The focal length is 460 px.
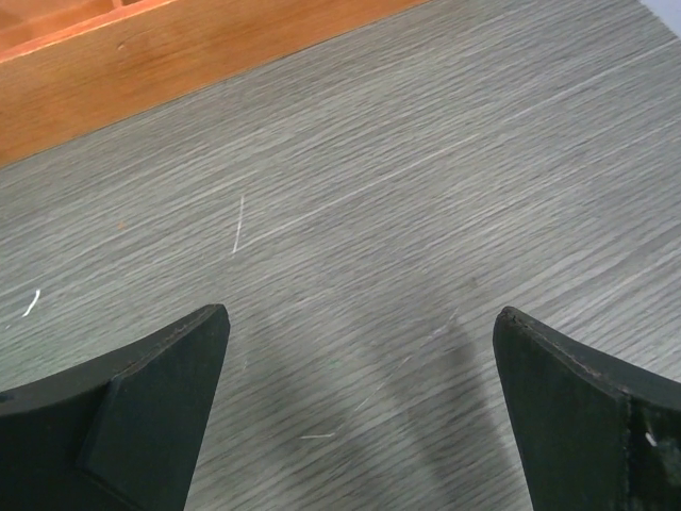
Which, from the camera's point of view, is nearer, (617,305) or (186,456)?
(186,456)

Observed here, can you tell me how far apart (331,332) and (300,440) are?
41 millimetres

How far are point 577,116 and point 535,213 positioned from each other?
5.8 cm

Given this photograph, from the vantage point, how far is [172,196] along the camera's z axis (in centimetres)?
21.5

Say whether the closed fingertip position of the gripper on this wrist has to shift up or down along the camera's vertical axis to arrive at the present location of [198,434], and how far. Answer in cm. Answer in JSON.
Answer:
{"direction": "down", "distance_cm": 2.9}

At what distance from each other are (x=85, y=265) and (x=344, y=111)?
0.14 meters

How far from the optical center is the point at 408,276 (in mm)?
190

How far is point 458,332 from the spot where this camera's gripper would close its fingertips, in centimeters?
5.2

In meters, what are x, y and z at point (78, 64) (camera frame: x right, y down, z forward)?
(-0.112, -0.082, 0.202)

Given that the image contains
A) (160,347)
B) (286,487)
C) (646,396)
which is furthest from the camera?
(286,487)

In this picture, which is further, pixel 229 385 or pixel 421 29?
pixel 421 29

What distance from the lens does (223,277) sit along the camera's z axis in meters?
0.20

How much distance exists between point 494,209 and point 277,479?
0.455 feet

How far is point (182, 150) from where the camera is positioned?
0.736 feet

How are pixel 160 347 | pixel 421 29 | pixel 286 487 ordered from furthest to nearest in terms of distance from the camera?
pixel 421 29 > pixel 286 487 > pixel 160 347

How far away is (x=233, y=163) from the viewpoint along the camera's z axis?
0.22 meters

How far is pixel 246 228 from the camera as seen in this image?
0.20 meters

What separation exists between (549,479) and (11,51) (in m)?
0.24

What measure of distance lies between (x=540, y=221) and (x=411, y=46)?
0.12 meters

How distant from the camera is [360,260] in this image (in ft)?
0.64

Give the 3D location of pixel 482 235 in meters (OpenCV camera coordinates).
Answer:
(0.061, -0.008, 0.193)

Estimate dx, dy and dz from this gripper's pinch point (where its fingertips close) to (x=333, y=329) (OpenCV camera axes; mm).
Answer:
(-8, 10, 35)

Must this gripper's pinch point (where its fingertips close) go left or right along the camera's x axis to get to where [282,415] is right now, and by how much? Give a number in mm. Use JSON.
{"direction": "left", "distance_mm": 27}

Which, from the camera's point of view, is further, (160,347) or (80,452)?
(160,347)

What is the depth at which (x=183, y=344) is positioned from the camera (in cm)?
11.8

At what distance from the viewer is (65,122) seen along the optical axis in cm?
22.4

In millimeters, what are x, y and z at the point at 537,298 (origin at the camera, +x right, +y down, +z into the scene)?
(80, 17, 181)
